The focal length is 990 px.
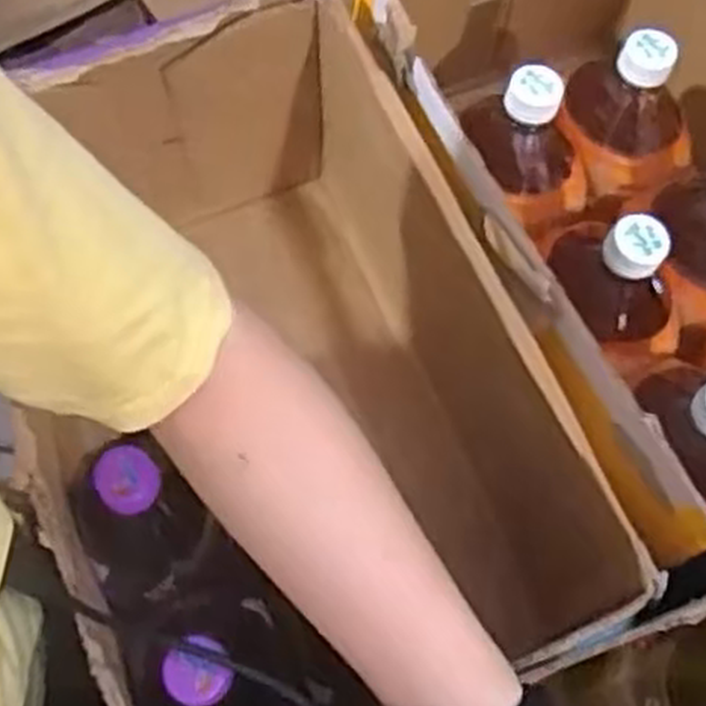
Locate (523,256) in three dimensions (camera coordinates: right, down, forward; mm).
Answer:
(90, -51, 525)

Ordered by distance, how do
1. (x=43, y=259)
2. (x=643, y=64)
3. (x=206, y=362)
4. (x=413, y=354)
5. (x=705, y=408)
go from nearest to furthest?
(x=43, y=259) < (x=206, y=362) < (x=705, y=408) < (x=643, y=64) < (x=413, y=354)

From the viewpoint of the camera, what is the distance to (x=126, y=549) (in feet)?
1.683

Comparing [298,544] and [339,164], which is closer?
[298,544]

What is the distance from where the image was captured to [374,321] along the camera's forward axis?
0.741 meters

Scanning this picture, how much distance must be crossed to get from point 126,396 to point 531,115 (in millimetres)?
304

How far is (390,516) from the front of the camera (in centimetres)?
39.0

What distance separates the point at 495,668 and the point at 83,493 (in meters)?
0.251

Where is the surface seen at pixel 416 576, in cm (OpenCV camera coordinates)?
(2.4, 8.6, 38.5)

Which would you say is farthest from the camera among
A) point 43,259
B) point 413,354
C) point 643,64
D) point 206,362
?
point 413,354

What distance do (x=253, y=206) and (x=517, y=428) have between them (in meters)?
0.292

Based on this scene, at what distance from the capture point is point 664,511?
1.663 feet

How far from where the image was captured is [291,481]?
15.02 inches

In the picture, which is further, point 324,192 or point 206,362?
point 324,192

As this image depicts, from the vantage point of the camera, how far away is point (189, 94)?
0.651 meters

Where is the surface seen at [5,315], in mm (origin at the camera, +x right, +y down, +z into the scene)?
(-109, -12, 307)

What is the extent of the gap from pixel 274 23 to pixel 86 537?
325 mm

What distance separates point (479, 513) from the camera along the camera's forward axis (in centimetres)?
65.9

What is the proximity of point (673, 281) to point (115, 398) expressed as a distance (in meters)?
0.357

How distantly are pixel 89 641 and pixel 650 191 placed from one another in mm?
413

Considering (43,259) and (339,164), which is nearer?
(43,259)

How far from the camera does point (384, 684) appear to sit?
15.68 inches

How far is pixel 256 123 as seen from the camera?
68.1 cm
